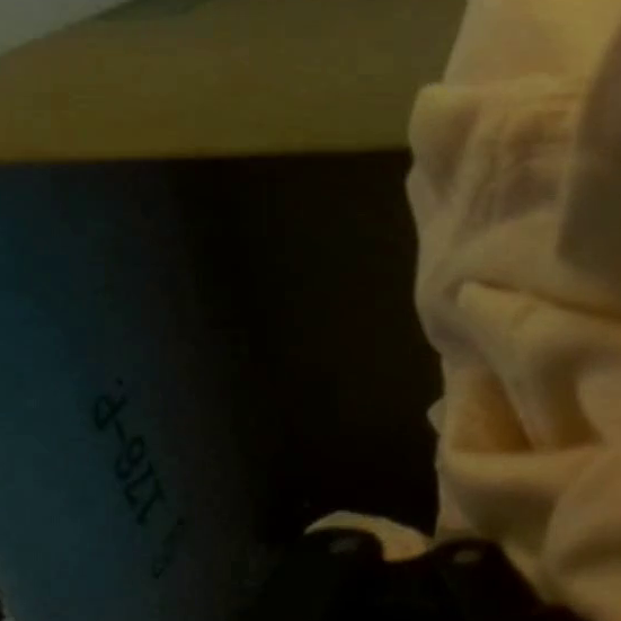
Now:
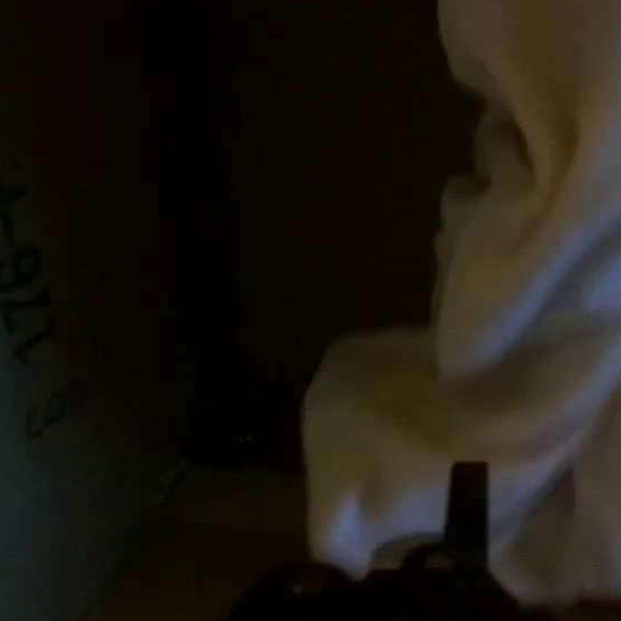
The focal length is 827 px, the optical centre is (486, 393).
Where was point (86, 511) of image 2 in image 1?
[200, 616]
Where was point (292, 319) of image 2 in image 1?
[330, 411]
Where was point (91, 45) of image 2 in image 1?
[152, 260]
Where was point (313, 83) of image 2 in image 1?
[324, 229]
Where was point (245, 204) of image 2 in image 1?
[278, 328]
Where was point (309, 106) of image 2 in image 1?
[322, 246]
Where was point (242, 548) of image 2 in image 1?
hidden
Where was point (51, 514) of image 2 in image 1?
out of view
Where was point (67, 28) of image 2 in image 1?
[134, 258]
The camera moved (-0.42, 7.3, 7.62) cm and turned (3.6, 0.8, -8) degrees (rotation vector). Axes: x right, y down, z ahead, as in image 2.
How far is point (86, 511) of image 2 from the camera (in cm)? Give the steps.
In image 1: (200, 616)
Lens distortion: small
Corrected for the turn = (200, 616) rotated by (-3.6, -0.8, 8) degrees = (149, 630)
Shift in y = 630 − 511 = 119 px
Pixels from centre = 630 − 393 = 237 px
Depth = (focal length × move down − pixels from centre × move ahead) / shift = (827 × 7.3 − 237 × 7.62) / 119 = (6037.1 − 1805.94) / 119 = 4231.16 / 119 = 35.6 cm
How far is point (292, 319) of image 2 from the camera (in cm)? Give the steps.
In image 1: (330, 411)
Lens distortion: small
Corrected for the turn = (330, 411) rotated by (-3.6, -0.8, 8) degrees = (313, 440)
Shift in y = 440 − 319 = 121 px
Pixels from centre = 440 − 393 = 47 px
Depth = (focal length × move down − pixels from centre × move ahead) / shift = (827 × 7.3 − 47 × 7.62) / 121 = (6037.1 − 358.14) / 121 = 5678.96 / 121 = 46.9 cm
